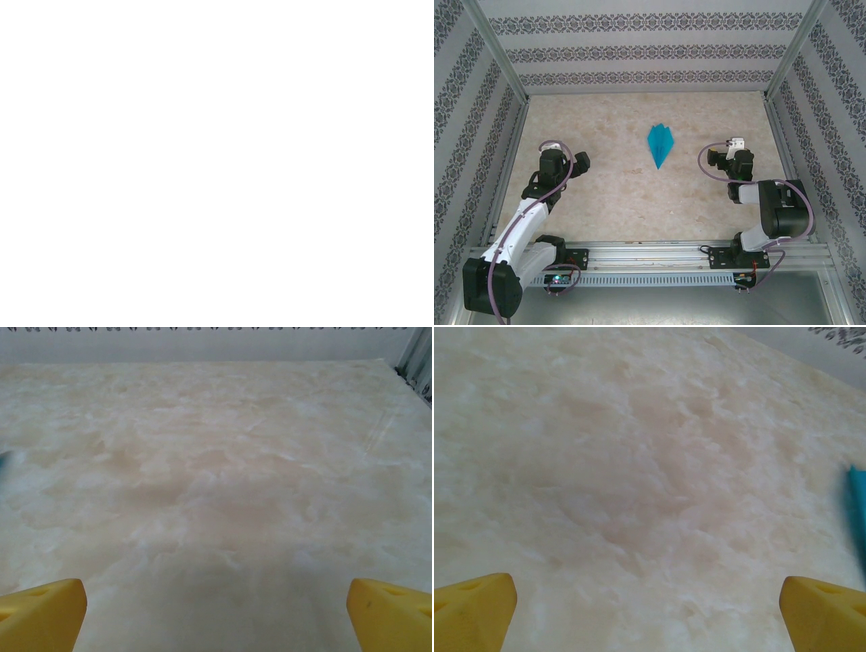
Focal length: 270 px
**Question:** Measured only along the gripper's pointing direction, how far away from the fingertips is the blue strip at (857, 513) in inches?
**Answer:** 9.2

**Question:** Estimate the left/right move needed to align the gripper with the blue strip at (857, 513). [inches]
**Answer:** 10.9 to the right

